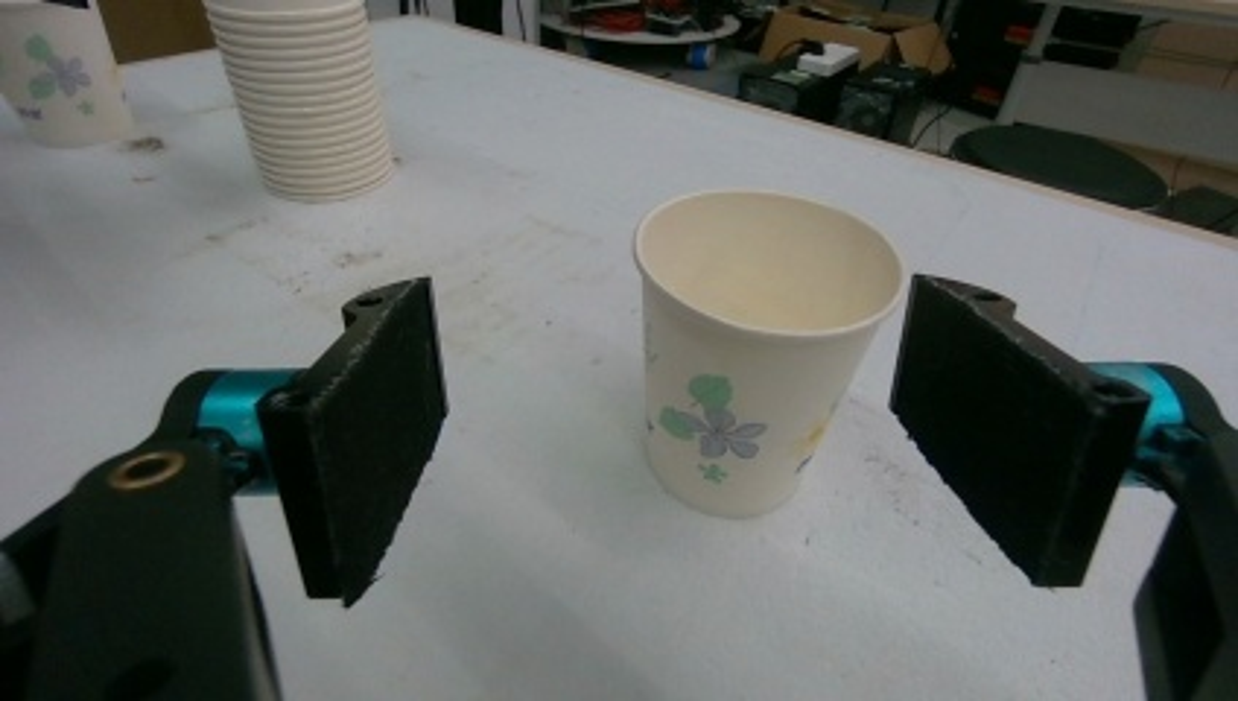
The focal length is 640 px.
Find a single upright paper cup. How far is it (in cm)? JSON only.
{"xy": [766, 357], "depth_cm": 14.6}
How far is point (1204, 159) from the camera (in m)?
1.462
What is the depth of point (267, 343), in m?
0.250
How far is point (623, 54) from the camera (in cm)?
288.8
